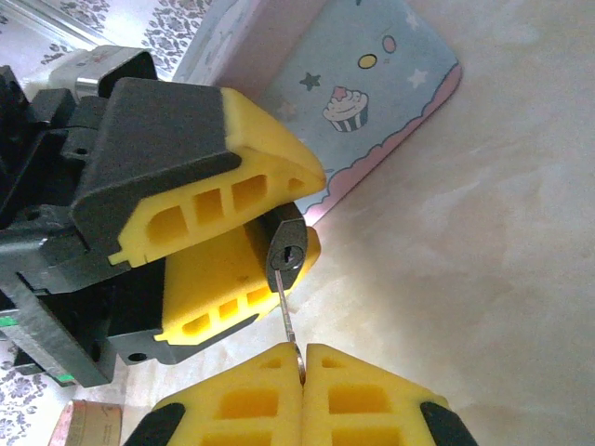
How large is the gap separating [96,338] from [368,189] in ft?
0.38

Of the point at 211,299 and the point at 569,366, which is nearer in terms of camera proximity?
the point at 569,366

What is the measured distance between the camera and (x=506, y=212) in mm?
103

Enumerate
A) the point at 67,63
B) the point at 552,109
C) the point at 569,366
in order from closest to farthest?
the point at 569,366 < the point at 552,109 < the point at 67,63

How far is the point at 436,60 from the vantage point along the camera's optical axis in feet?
0.43

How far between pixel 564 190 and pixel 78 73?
168mm

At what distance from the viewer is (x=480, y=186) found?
11.3cm

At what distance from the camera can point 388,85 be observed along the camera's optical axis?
0.13 meters

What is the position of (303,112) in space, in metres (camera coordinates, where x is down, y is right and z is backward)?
(-0.042, 0.002, -0.135)

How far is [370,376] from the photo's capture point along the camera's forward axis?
7.3 cm

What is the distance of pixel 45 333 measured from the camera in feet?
0.31

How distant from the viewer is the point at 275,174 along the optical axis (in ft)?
0.32

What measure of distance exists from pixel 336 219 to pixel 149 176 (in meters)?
0.10

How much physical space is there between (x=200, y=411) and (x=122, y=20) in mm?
752

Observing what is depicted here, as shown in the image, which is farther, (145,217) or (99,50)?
(99,50)

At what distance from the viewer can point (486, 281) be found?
0.330 feet

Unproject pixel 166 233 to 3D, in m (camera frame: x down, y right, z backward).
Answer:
(0.002, -0.033, -0.092)

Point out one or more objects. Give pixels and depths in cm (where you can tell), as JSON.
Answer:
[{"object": "padlock", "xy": [285, 245], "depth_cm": 11.1}, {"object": "key", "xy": [287, 318]}]
